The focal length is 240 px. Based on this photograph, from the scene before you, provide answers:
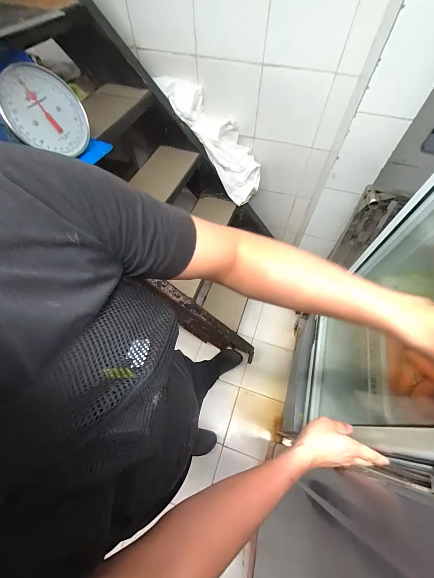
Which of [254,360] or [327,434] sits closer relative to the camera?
[327,434]

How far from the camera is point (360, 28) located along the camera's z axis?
0.856m

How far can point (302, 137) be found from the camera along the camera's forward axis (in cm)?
128.1

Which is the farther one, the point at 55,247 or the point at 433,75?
the point at 433,75

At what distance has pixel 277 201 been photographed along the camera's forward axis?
160.5 centimetres

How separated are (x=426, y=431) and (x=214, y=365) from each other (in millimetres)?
1023

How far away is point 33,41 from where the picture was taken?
1.132 m

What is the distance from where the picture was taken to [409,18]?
0.647 meters

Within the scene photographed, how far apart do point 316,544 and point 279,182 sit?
1683 mm

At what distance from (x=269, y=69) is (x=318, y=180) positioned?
59.9 centimetres

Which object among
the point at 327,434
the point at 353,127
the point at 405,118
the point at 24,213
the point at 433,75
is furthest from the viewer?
the point at 353,127

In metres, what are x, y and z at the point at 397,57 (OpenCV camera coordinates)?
(0.526, -0.674, 0.708)

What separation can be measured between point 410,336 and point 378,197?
85.1 centimetres

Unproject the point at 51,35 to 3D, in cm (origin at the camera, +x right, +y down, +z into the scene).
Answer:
(-76.5, -117.0, 112.2)

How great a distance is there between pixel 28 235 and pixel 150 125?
1.369m

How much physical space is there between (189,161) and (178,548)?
1519 millimetres

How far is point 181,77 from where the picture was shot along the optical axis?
4.172ft

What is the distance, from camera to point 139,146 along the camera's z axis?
54.84 inches

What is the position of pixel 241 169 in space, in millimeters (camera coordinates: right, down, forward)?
(140, -678, 1383)

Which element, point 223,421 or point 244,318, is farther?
point 244,318

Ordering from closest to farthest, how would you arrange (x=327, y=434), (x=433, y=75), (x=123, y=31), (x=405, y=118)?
(x=327, y=434), (x=433, y=75), (x=405, y=118), (x=123, y=31)

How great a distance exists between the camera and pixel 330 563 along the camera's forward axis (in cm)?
77.3

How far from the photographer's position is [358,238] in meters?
1.075
